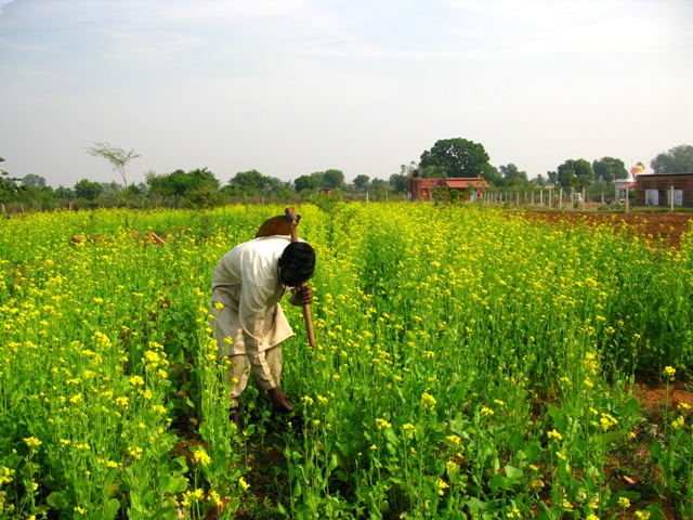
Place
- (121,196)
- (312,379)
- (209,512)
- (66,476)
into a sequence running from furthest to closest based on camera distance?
1. (121,196)
2. (312,379)
3. (209,512)
4. (66,476)

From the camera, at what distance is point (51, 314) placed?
182 inches

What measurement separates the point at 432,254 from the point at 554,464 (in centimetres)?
452

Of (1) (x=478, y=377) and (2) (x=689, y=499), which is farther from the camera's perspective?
(1) (x=478, y=377)

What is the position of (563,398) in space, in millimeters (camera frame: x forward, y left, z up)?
(3955, -1346, -856)

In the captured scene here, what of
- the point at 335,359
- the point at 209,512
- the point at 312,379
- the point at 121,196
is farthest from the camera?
the point at 121,196

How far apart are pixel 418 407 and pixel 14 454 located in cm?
210

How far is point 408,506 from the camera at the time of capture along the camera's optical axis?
342 centimetres

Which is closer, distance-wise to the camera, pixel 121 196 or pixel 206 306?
pixel 206 306

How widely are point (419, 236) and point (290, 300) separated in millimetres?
5483

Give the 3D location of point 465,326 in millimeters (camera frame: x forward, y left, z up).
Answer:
(5340, -993, -558)

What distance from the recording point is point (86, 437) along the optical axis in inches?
111

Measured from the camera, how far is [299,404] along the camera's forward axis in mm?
4363

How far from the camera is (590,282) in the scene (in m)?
5.20

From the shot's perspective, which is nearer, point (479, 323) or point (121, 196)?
point (479, 323)

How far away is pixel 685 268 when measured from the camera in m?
7.07

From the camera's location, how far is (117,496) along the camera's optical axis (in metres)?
3.32

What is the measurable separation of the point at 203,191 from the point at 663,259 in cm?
1815

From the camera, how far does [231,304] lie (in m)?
4.35

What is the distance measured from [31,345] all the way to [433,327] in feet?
8.33

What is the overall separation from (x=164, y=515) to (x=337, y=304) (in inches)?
106

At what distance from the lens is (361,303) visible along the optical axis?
594 centimetres

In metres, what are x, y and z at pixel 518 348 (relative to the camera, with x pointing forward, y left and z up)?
(5.48, -1.47, -0.76)
